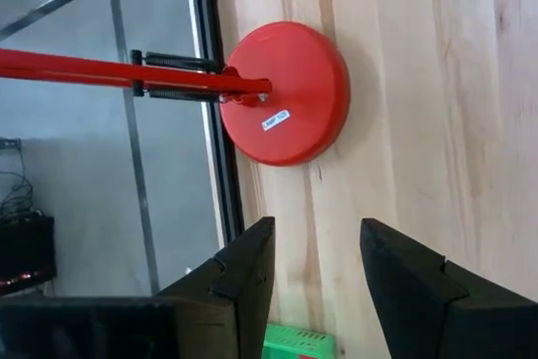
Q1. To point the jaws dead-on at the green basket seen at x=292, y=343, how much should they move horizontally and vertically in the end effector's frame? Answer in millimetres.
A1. 11 millimetres to the left, then 218 millimetres down.

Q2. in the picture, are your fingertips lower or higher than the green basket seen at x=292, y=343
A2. Higher.

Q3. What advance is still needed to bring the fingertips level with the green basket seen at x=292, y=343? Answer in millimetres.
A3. 162 millimetres.

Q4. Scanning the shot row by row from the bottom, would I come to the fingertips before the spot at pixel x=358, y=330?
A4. No.

